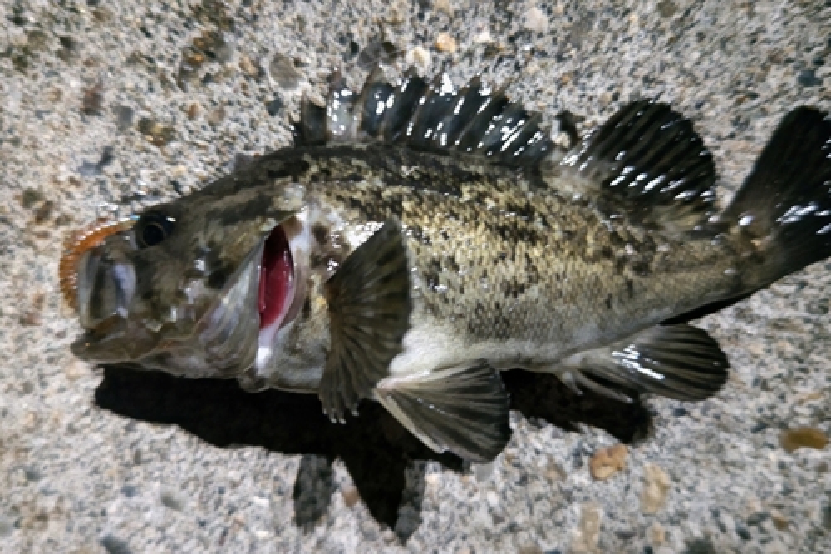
> What's the depth of the orange lure seen at 80,248 in this frame?
The orange lure seen at 80,248 is at a depth of 26.7 cm.
